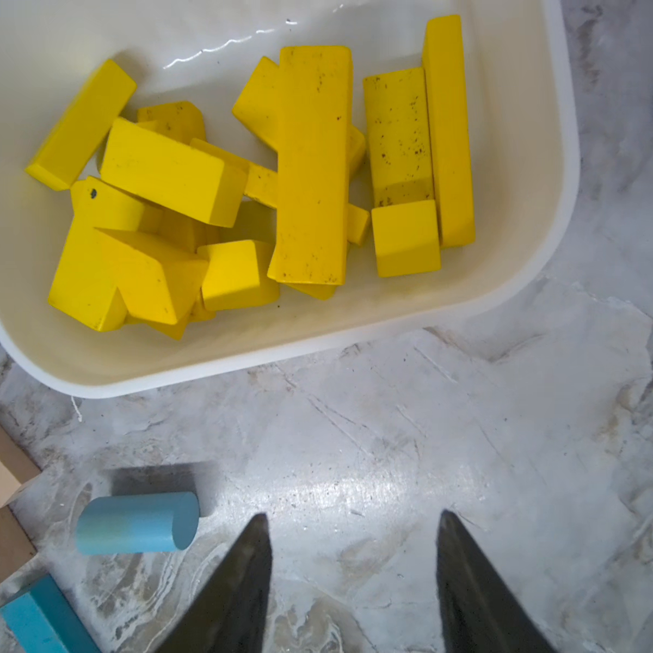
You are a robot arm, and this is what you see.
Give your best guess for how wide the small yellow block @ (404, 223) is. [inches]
About 1.1 inches.

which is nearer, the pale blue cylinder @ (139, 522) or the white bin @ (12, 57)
The white bin.

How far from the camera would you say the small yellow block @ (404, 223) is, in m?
About 0.167 meters.

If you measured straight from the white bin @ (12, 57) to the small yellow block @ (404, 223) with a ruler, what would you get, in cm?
About 18.5 centimeters.

